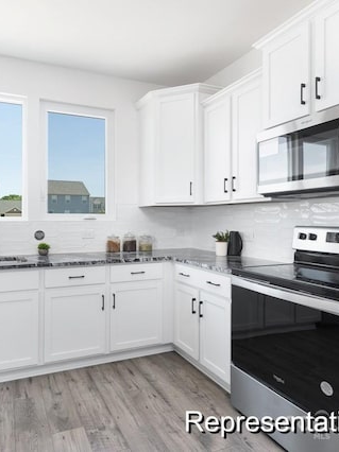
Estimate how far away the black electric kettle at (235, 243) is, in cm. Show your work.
Endpoints: (236, 230), (235, 256)
True span: about 23.3 cm
Apparent span = sqrt((236 - 235)^2 + (256 - 230)^2) = 26 px
Focal length: about 340 px
Distance = focal length * true span / apparent span = 340 * 23.3 / 26 = 304.7 cm
